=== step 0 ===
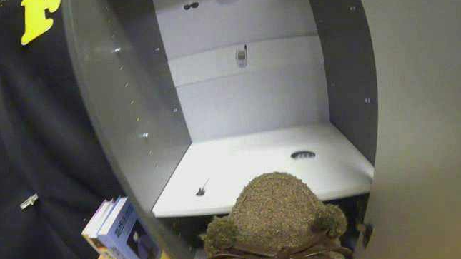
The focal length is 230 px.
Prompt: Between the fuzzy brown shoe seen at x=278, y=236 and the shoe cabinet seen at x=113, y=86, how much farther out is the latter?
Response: about 16.2 cm

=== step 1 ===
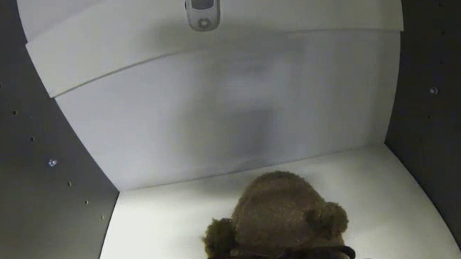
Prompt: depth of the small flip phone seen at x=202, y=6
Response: about 15.6 cm

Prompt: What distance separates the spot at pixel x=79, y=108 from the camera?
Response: about 19.7 cm

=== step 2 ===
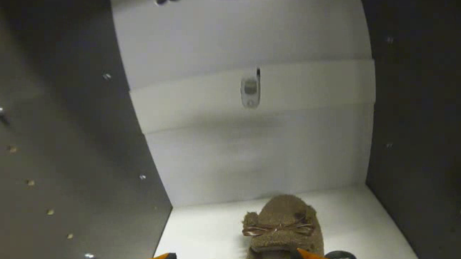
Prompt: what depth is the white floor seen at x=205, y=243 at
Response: about 29.8 cm

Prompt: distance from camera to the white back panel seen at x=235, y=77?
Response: about 30.6 cm

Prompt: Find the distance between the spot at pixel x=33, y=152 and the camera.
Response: about 12.8 cm

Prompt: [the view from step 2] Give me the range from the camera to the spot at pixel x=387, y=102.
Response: about 26.6 cm

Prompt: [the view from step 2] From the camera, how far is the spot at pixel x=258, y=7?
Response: about 26.5 cm

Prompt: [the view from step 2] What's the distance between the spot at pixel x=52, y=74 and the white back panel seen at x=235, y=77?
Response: about 22.0 cm

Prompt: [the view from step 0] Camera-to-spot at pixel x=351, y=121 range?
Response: about 39.4 cm

